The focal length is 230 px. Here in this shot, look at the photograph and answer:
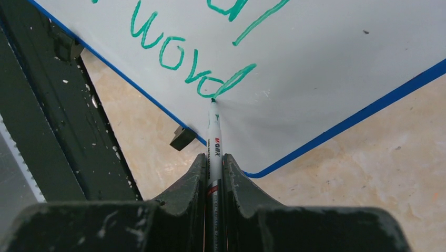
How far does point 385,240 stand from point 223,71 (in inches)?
5.51

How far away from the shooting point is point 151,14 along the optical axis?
16.0 cm

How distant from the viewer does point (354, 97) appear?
0.400ft

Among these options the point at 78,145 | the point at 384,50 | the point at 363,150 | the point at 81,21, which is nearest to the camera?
the point at 384,50

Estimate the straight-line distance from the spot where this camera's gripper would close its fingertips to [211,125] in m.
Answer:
0.024

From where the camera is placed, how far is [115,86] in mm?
255

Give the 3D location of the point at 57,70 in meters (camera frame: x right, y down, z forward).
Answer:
(-0.188, -0.065, 0.255)

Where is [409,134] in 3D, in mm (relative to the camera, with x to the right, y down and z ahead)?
(203, 8, 245)

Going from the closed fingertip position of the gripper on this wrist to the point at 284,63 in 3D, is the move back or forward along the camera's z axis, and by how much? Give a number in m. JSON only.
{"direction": "back", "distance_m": 0.019}

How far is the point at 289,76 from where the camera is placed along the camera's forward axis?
13.3 cm

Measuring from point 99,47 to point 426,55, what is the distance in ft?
0.776

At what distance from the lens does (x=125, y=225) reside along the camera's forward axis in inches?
1.27

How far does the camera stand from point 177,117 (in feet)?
0.721

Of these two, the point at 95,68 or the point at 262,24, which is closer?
the point at 262,24

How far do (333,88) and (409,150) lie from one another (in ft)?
0.645

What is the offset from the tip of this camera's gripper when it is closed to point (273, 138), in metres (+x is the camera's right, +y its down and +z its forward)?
(0.042, -0.012, 0.024)

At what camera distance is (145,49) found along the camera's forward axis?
18.4 cm

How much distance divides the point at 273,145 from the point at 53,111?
25.7 centimetres

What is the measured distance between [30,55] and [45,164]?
0.424 ft

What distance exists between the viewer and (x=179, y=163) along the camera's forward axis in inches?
10.63

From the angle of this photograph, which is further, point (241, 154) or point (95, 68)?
point (95, 68)

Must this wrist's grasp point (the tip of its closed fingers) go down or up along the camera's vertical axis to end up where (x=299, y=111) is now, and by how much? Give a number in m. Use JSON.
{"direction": "up", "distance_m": 0.031}

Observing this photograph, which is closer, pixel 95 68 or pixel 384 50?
pixel 384 50

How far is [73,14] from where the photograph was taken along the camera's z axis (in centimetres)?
20.0

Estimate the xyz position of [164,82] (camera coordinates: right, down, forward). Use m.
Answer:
(-0.050, -0.039, 0.197)

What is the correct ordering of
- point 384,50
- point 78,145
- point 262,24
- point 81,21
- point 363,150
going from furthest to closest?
point 78,145 → point 363,150 → point 81,21 → point 262,24 → point 384,50

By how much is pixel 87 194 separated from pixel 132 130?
0.349 ft
